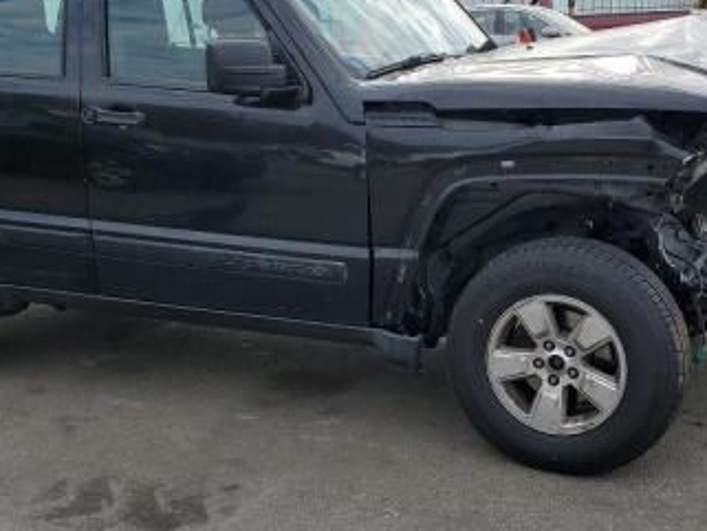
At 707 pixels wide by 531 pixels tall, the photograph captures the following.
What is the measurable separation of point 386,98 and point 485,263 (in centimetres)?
72

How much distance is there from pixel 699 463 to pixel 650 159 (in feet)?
3.82

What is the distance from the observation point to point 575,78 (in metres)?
4.18

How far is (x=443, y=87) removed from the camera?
432cm

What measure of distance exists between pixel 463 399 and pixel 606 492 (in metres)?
0.62

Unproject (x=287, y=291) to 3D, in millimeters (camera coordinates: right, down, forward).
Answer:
(-253, 102, 4673)

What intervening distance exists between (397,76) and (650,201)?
1144mm

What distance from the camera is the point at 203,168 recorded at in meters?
4.74

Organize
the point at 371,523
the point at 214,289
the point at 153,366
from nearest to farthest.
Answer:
the point at 371,523
the point at 214,289
the point at 153,366

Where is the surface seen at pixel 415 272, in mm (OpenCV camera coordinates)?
(228, 25, 4465)

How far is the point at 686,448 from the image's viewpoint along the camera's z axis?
450cm

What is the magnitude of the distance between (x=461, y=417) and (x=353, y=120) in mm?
1330

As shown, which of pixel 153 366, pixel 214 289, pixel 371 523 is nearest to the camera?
pixel 371 523

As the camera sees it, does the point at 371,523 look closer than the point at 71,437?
Yes

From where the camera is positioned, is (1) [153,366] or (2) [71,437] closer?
(2) [71,437]

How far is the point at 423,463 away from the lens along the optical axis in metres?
4.46

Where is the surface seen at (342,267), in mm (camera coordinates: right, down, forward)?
(-40, 9, 4546)

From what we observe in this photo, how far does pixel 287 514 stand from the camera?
159 inches

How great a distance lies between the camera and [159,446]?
470cm

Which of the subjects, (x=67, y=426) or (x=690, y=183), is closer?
(x=690, y=183)

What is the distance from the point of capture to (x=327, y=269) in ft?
15.0

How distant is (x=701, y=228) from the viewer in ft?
14.1

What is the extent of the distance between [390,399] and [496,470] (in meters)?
0.92
